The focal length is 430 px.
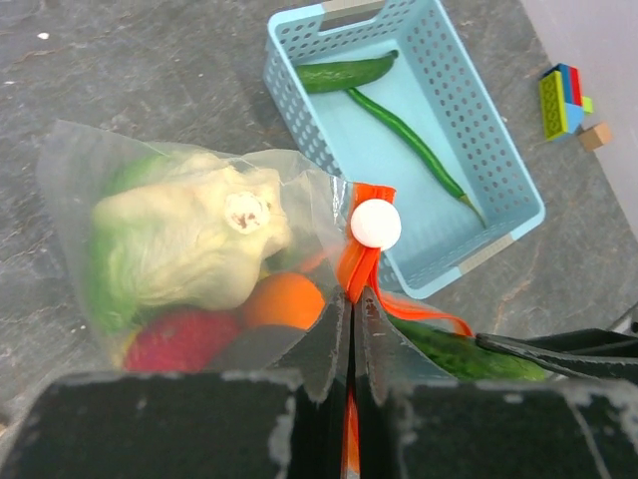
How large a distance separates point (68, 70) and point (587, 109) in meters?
0.654

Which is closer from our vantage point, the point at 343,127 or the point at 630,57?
the point at 343,127

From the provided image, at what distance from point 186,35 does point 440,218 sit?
0.341 m

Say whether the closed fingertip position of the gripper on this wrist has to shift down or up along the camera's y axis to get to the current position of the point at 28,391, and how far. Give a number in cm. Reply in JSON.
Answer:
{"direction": "down", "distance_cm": 10.0}

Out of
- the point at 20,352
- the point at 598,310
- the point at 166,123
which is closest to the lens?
the point at 20,352

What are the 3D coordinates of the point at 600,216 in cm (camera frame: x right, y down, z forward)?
(42.1, -3.5, 60.6)

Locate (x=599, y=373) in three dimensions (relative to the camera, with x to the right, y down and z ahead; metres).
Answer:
(0.124, 0.060, 0.179)

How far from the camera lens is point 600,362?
0.606 feet

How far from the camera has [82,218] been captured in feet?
1.266

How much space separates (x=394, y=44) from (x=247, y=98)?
20.6cm

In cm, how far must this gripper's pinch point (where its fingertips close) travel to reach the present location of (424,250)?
36.1

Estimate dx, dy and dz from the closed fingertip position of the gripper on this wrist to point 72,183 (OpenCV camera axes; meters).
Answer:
(-0.222, -0.067, 0.239)

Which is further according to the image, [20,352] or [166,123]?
[166,123]

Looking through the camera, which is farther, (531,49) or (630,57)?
(531,49)

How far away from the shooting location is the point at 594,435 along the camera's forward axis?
29mm

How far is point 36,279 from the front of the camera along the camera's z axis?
37.4 cm

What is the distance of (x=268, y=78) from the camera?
1.495 ft

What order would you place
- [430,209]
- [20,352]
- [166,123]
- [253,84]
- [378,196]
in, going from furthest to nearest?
[430,209] → [253,84] → [166,123] → [20,352] → [378,196]

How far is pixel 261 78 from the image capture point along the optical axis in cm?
47.6

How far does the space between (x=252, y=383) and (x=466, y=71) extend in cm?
51.0

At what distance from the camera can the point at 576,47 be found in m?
0.624

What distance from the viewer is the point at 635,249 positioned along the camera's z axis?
617 millimetres

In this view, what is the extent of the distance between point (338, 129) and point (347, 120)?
1.7 cm

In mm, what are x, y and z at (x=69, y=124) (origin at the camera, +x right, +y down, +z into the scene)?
(-218, -101, 398)

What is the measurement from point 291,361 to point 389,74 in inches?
19.83

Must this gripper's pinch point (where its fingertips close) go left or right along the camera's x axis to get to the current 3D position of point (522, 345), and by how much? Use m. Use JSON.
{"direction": "right", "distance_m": 0.093}

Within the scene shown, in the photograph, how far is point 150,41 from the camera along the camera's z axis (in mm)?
445
